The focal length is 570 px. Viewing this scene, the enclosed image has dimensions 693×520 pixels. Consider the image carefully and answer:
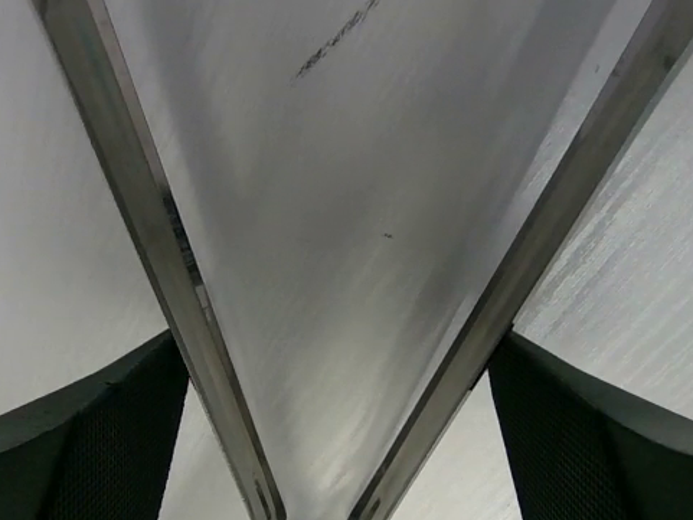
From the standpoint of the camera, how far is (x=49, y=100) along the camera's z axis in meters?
0.127

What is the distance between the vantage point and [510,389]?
0.438 feet

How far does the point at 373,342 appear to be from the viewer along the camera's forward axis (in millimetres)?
154

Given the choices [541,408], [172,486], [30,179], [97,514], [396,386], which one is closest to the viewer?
[97,514]

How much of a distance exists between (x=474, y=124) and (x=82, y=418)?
95 millimetres

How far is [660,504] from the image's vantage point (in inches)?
2.75

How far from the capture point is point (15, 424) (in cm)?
8.4

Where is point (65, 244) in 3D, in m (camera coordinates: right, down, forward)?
(-0.073, -0.004, 0.147)

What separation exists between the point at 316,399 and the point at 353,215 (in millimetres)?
62

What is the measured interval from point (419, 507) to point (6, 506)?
0.482 ft

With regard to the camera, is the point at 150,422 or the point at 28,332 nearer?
the point at 150,422

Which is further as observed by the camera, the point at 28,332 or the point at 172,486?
the point at 172,486

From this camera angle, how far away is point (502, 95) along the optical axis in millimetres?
119

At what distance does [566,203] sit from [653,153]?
2.1 cm

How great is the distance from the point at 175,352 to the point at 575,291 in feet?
0.327

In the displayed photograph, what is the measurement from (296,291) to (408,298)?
29mm

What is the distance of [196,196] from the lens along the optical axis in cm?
13.7

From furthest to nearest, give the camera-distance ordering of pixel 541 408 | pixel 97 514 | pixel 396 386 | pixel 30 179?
1. pixel 396 386
2. pixel 30 179
3. pixel 541 408
4. pixel 97 514

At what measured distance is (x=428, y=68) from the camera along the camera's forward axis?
11.8 centimetres

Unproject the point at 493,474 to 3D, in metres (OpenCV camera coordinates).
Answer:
(0.047, 0.068, 0.177)

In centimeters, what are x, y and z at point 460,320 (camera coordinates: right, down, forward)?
(3.0, 1.6, 14.8)

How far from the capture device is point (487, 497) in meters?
0.182
